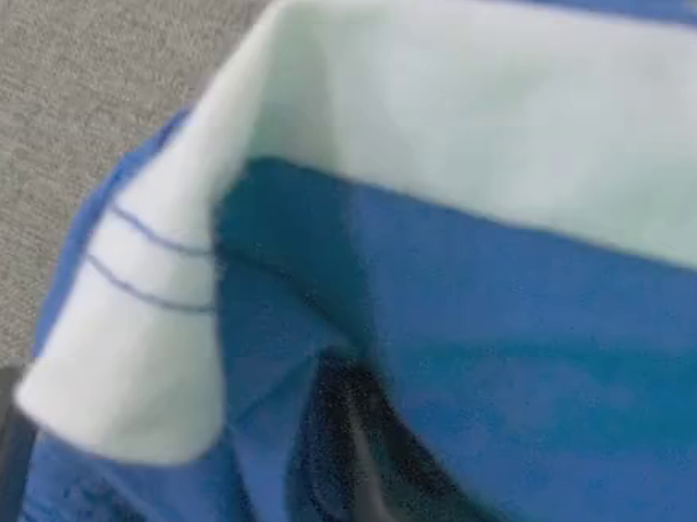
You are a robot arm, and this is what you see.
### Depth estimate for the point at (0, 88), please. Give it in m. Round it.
Roughly 0.15 metres.

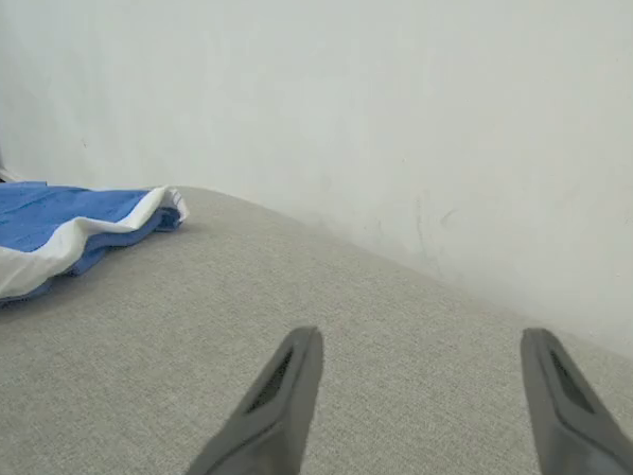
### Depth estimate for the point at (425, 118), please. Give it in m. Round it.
Roughly 0.50 metres.

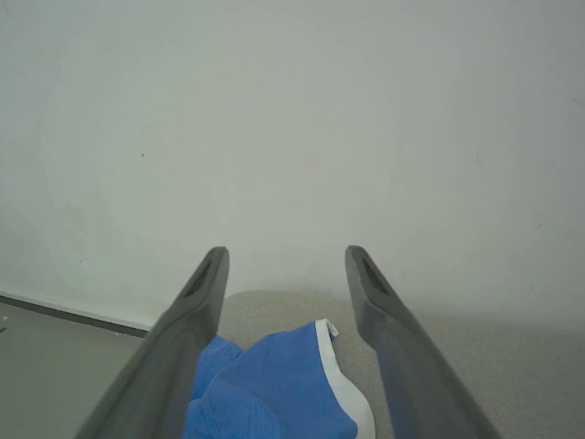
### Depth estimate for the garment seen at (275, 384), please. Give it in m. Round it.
Roughly 0.34 metres.

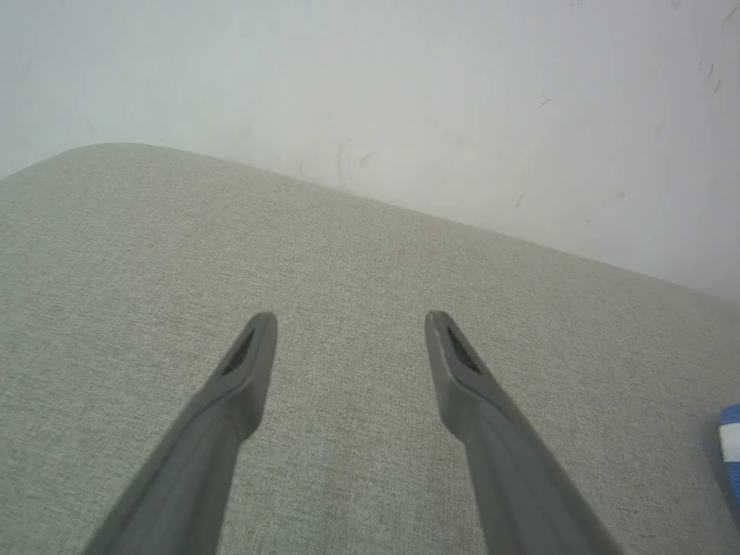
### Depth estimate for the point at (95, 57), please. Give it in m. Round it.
Roughly 0.51 metres.

